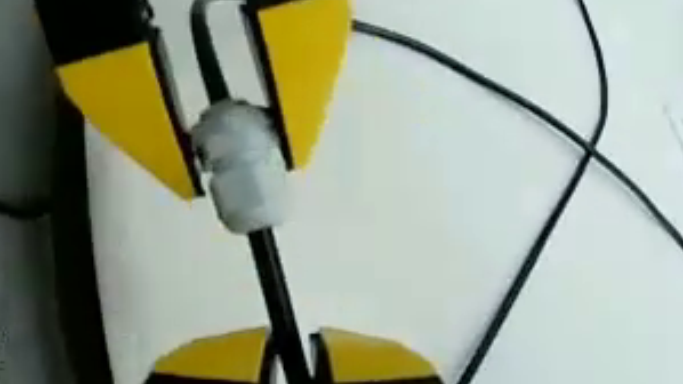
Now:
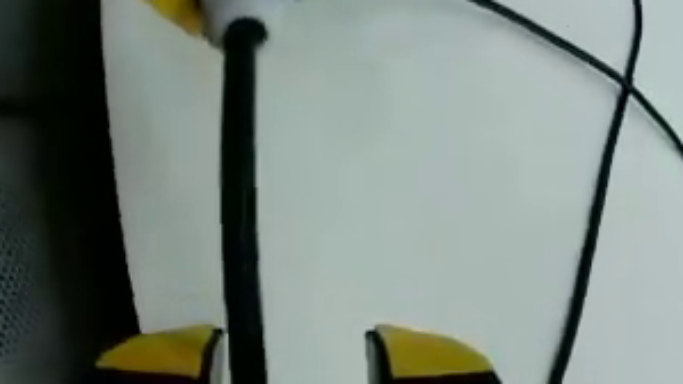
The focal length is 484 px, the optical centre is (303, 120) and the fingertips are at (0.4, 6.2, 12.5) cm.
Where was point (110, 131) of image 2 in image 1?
[92, 240]
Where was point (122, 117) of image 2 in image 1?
[104, 229]
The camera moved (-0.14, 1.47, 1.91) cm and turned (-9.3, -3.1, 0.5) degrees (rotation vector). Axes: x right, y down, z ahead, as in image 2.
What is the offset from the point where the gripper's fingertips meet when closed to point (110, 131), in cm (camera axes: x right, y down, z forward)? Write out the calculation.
Match in image 1: (92, 240)
Lens distortion: too large to triangulate
Depth ~ 18.3 cm
Right of the camera ~ -7.7 cm
Down from the camera ~ 0.4 cm
Offset = (right, down, depth) - fingertips = (-7.7, 0.4, 18.3) - (0.4, 6.2, 12.5) = (-8.1, -5.8, 5.8) cm
Is that point where the fingertips would close? no
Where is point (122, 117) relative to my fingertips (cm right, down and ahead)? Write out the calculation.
Match in image 1: (104, 229)
Lens distortion: too large to triangulate
Depth ~ 18.6 cm
Right of the camera ~ -7.3 cm
Down from the camera ~ -0.1 cm
Offset = (right, down, depth) - fingertips = (-7.3, -0.1, 18.6) - (0.4, 6.2, 12.5) = (-7.7, -6.3, 6.1) cm
Is that point where the fingertips would close? no
